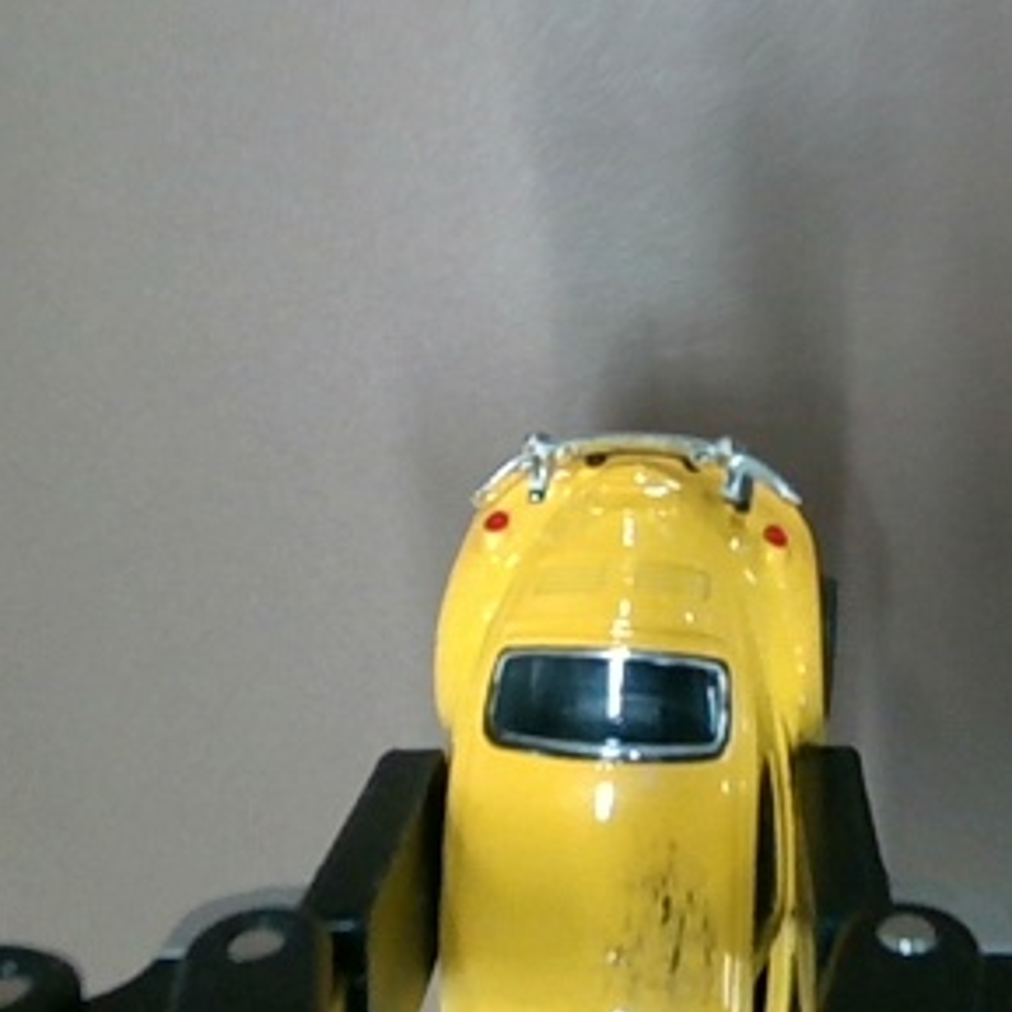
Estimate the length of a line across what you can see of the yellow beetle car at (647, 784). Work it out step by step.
Real span ≈ 3.7 cm
Edge pixels: (449, 784), (789, 784)
Span in the image = 789 - 449 = 340 px
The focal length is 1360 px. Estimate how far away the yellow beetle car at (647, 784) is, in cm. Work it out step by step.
Distance = focal length · real span / span in the image = 1360 · 3.7 / 340 = 14.8 cm
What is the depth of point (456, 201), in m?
0.215
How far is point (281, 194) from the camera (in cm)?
21.7
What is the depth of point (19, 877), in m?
0.235
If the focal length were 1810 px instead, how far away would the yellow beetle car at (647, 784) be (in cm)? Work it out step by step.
Distance = focal length · real span / span in the image = 1810 · 3.7 / 340 = 19.7 cm
